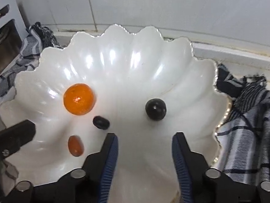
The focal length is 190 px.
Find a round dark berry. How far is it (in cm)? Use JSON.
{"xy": [156, 109], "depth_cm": 23.4}
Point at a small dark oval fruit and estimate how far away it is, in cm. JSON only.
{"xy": [101, 122], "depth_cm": 24.1}
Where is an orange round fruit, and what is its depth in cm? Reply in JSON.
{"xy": [79, 99], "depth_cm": 24.2}
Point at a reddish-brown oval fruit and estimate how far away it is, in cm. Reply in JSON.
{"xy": [75, 146], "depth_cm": 21.2}
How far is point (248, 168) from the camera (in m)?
0.18
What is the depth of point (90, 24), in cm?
34.7
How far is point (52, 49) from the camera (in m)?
0.28
